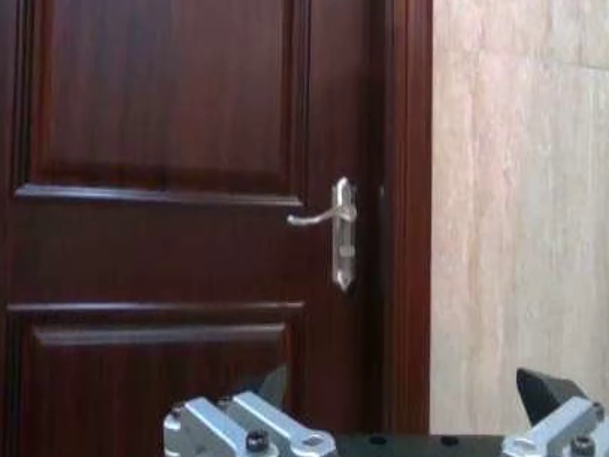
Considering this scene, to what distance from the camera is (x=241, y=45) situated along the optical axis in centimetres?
83.8

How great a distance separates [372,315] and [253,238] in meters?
0.221

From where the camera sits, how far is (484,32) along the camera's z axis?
2.585ft

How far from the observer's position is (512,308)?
77.9 cm

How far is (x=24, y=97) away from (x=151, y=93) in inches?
6.88

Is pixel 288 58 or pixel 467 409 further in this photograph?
pixel 288 58

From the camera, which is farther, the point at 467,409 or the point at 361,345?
the point at 361,345

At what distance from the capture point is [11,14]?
31.38 inches

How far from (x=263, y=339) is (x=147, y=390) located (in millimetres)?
185

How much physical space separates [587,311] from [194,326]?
66.7 cm

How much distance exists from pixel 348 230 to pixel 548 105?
0.387m

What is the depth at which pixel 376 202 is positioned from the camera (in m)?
0.811

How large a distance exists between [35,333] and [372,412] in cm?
51.6

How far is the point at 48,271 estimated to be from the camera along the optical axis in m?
0.796

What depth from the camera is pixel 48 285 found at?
2.609 ft

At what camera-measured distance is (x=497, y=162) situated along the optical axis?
2.568 ft

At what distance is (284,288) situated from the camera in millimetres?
834

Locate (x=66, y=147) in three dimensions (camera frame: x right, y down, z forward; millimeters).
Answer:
(-356, -93, 804)

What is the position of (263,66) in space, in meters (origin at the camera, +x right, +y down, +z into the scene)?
(-0.065, -0.205, 0.841)

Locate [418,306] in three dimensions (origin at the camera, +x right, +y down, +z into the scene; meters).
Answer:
(0.179, 0.092, 0.743)
